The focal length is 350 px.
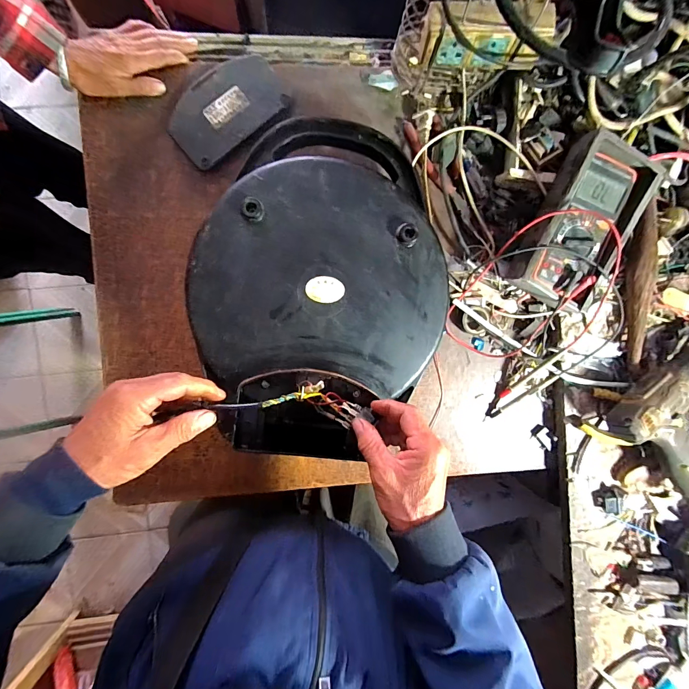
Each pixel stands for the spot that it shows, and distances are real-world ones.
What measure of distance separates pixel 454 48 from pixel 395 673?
647mm

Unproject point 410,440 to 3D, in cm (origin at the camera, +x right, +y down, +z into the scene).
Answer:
(6.3, 9.0, 33.5)

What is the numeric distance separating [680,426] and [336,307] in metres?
0.478

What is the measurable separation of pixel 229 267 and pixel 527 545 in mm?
1453

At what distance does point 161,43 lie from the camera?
18.20 inches

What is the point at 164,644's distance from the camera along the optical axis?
311mm

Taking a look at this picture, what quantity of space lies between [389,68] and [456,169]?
17.2 cm

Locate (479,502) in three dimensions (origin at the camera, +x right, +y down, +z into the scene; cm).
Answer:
(46.6, 54.8, 122.8)

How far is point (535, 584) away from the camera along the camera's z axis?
1.208m

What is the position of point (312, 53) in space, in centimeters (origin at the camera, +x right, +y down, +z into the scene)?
(-4.6, -42.1, 51.3)

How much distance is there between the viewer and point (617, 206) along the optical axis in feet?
1.542

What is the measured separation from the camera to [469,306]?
1.691 feet

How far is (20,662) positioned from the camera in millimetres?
1198

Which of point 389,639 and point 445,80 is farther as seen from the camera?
point 445,80

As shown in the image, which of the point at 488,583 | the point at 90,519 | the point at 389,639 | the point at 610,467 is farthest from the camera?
the point at 90,519

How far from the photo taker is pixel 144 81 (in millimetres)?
460

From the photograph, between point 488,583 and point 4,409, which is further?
point 4,409

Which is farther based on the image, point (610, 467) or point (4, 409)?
point (4, 409)

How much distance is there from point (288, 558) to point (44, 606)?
149.6 cm

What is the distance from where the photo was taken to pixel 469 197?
1.670 feet

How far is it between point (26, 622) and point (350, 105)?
1832mm

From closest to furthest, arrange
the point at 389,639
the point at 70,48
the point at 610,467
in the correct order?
the point at 389,639
the point at 70,48
the point at 610,467

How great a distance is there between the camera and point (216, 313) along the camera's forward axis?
1.330 feet
